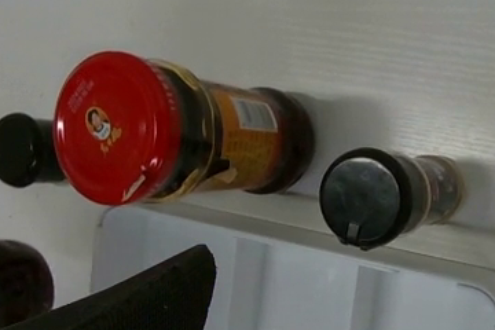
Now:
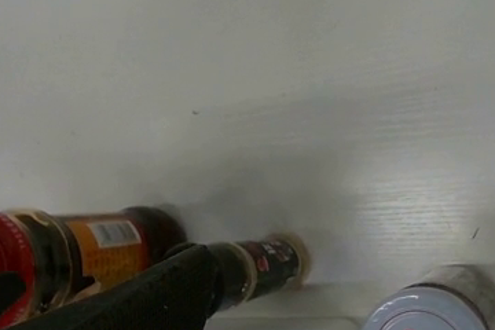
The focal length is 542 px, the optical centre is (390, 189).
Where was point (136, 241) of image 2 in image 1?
[273, 129]
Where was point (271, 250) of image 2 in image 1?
[440, 176]
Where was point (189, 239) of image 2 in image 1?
[319, 140]
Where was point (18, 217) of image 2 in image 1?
[167, 74]
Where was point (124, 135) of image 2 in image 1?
[263, 2]
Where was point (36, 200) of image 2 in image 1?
[145, 57]
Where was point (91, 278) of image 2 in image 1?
[227, 162]
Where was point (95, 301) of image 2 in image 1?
on the gripper
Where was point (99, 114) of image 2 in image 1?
out of view
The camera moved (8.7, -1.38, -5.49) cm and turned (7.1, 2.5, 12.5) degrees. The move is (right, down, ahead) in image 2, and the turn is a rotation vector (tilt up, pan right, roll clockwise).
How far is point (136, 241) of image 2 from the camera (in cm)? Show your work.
In image 1: (273, 129)
Lens distortion: small
Corrected for the turn = (273, 129) rotated by (-7.1, -2.5, -12.5) degrees = (246, 225)
Shift in x = 246 - 136 = 110 px
Pixels from centre = 246 - 390 = -144 px
Depth = (focal length * move right - pixels from centre * move ahead) / shift = (542 * 8.7 - (-144) * (-5.49)) / 110 = (4715.4 - 790.56) / 110 = 3924.84 / 110 = 35.7 cm
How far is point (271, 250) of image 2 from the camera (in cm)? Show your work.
In image 1: (440, 176)
Lens distortion: small
Corrected for the turn = (440, 176) rotated by (-7.1, -2.5, -12.5) degrees = (420, 235)
Shift in x = 420 - 271 = 149 px
Pixels from centre = 420 - 390 = 30 px
Depth = (focal length * move right - pixels from centre * move ahead) / shift = (542 * 8.7 - 30 * (-5.49)) / 149 = (4715.4 - (-164.7)) / 149 = 4880.1 / 149 = 32.8 cm
